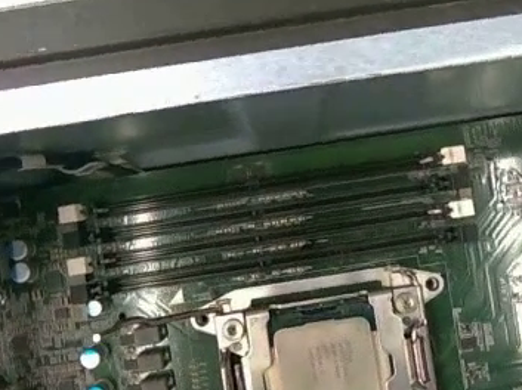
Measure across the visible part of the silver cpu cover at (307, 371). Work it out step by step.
True size ≈ 8.2 cm
Edge pixels: (224, 384), (430, 353)
Size in pixels = √((430 - 224)² + (384 - 353)²) = 208 px
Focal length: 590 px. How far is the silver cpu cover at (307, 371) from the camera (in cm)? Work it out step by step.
Depth = focal length × true size / size in pixels = 590 × 8.2 / 208 = 23.3 cm
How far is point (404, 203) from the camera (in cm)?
23.7
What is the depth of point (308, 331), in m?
0.229
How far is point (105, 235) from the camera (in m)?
0.233
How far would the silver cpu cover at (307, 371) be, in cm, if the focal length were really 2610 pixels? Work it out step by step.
Depth = focal length × true size / size in pixels = 2610 × 8.2 / 208 = 102.9 cm
